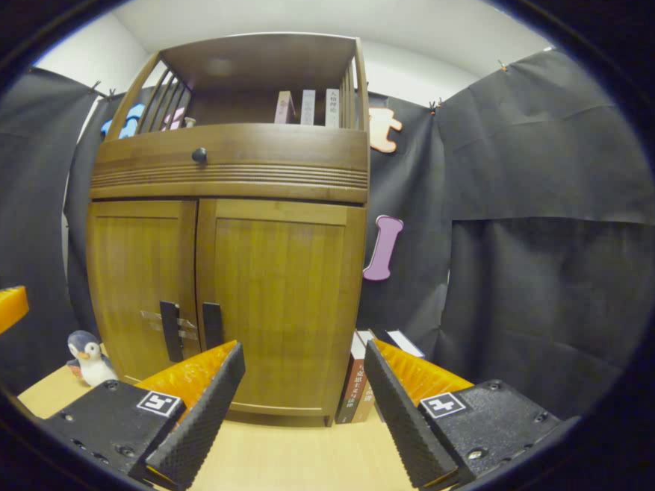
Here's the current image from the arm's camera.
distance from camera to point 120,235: 32.0cm
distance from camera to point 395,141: 101.5cm
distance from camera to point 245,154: 35.6cm
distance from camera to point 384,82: 101.4cm
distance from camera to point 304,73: 62.7cm
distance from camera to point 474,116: 77.0cm
